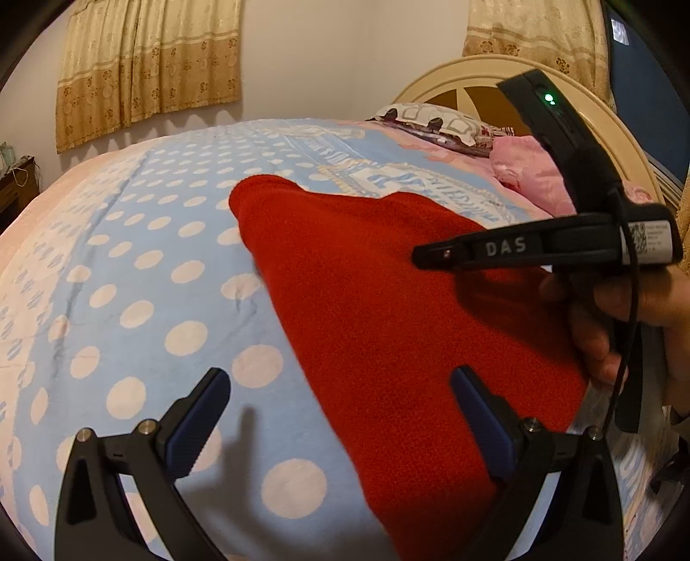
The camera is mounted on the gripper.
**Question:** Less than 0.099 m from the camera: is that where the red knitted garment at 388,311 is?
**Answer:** No

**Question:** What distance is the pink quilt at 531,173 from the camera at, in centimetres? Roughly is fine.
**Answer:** 46 cm

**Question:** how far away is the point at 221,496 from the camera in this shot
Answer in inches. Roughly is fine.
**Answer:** 3 in

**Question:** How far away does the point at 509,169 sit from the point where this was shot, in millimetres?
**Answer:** 508 mm

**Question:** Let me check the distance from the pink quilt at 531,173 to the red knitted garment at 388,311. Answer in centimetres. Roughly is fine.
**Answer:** 63 cm

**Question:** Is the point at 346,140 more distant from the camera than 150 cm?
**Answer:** No

